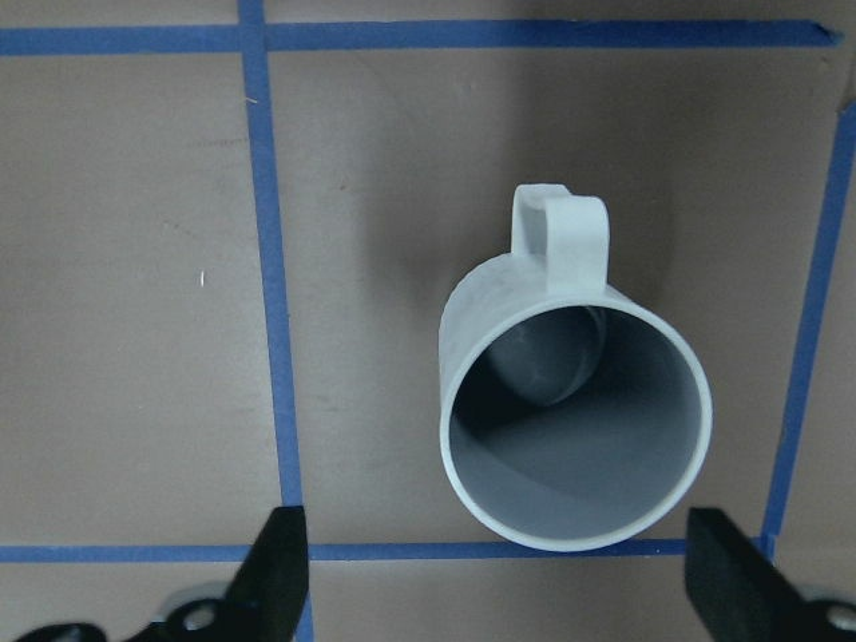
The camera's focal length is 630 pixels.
need width of the cup at [578, 408]
(in centimeters)
7.2 cm.
Please tell me how long the cup at [578, 408] is. (in centimeters)
11.5 cm.
Work out how far the cup at [578, 408] is from the camera's viewpoint. (in centimeters)
27.2 cm.
